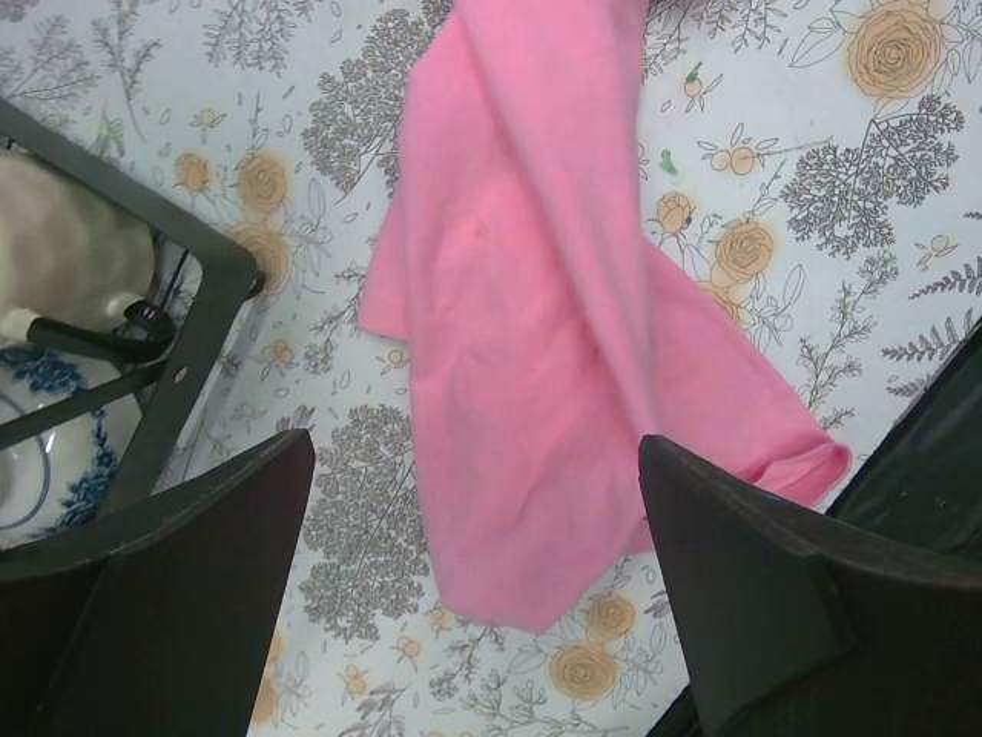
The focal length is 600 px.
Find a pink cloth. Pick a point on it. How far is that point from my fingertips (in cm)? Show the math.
Where the fingertips would meet: at (473, 447), depth ≈ 14.9 cm
Pink cloth: at (563, 344), depth ≈ 28.7 cm
Ahead = object depth − fingertip depth = 28.7 − 14.9 = 13.8 cm
Right of the fingertips ≈ 4.2 cm
Down from the fingertips ≈ -3.2 cm
Straight-line distance = √(ahead² + right² + down²) = √(13.8² + 4.2² + (-3.2)²) = 14.8 cm
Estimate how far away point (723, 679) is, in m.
0.099
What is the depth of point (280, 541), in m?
0.129
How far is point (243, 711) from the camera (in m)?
0.109
